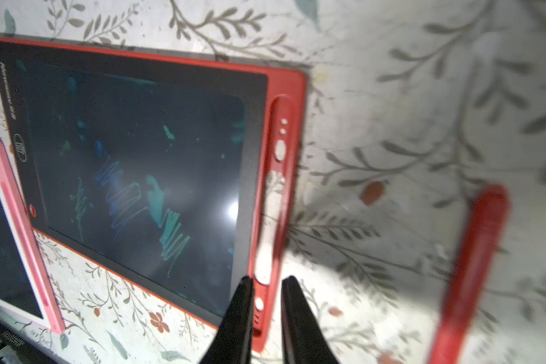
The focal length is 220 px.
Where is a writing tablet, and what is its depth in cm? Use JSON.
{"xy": [147, 139], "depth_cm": 12.0}
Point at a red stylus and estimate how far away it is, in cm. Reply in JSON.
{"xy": [490, 209], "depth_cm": 7.5}
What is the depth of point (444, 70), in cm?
7.1
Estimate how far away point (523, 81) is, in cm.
6.5
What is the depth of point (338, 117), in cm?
8.6
